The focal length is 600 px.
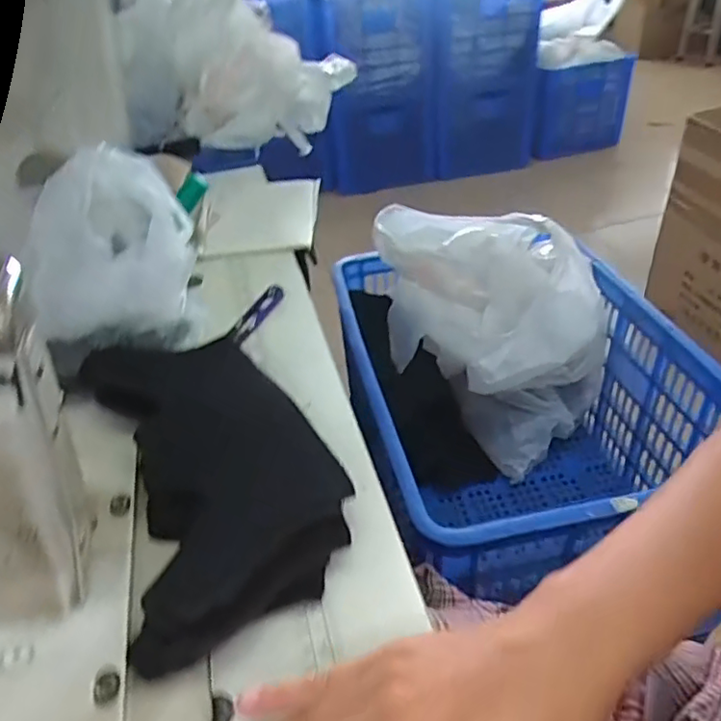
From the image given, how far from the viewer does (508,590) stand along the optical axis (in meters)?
0.60

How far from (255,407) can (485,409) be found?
60.7cm

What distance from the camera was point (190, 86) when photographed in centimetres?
89.0

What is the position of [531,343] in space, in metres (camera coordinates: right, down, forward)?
(0.236, -0.024, 0.825)

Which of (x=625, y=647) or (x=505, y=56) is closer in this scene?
(x=625, y=647)

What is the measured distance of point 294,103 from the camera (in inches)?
37.62

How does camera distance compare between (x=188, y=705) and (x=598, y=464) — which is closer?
(x=188, y=705)

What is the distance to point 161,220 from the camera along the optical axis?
45.6 cm

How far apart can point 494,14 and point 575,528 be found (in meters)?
1.97

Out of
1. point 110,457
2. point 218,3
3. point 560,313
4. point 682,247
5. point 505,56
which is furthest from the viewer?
point 505,56

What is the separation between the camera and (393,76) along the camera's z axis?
6.388 feet

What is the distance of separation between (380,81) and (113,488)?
183.3 centimetres

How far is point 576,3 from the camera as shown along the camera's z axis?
7.555ft

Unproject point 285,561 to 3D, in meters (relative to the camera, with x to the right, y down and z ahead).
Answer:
(-0.039, 0.104, 0.311)

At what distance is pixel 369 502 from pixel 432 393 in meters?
0.58

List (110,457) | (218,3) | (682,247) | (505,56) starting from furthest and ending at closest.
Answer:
(505,56)
(682,247)
(218,3)
(110,457)

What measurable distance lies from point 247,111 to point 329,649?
0.82 meters

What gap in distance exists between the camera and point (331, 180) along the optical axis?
2754mm

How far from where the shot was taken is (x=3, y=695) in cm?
27.8

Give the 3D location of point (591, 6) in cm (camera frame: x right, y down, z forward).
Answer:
(89.4, -137.1, 232.0)

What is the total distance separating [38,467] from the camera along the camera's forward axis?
0.27 metres

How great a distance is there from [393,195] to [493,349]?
1.38 m

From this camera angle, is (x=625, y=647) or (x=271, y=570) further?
(x=271, y=570)
